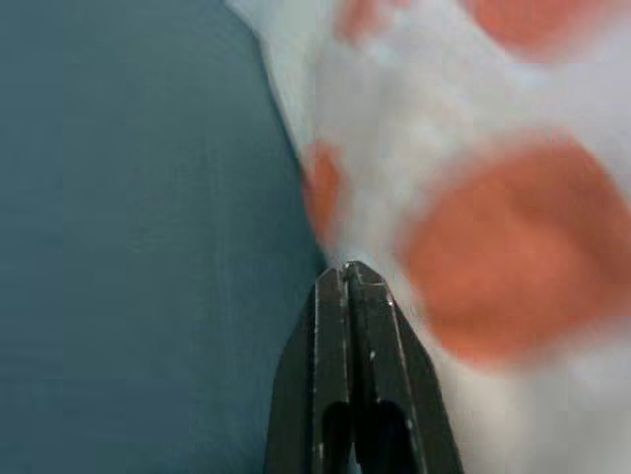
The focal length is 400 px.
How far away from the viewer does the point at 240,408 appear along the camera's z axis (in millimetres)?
162

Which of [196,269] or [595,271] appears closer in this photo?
[595,271]

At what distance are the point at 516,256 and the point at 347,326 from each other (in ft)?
0.15

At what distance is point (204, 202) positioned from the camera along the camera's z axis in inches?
8.75

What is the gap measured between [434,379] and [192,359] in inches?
4.60

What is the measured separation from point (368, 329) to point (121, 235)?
138 mm

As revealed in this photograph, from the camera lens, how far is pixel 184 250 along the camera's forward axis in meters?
0.19

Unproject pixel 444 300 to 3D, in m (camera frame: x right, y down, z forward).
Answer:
(0.032, 0.017, 0.105)

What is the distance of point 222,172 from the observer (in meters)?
0.25

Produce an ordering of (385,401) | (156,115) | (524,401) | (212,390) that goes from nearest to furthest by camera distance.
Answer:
(385,401), (524,401), (212,390), (156,115)

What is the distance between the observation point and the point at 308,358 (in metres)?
0.07

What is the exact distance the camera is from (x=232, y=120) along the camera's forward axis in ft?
0.96

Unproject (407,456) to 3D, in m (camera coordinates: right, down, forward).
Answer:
(0.013, 0.033, 0.061)

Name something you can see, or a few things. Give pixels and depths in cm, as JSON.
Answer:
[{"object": "headboard", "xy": [148, 226], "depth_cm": 18.7}]

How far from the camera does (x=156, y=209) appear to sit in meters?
0.20

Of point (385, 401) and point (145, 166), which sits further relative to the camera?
point (145, 166)

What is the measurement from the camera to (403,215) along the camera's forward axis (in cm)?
12.4

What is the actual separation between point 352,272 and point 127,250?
11.8 cm
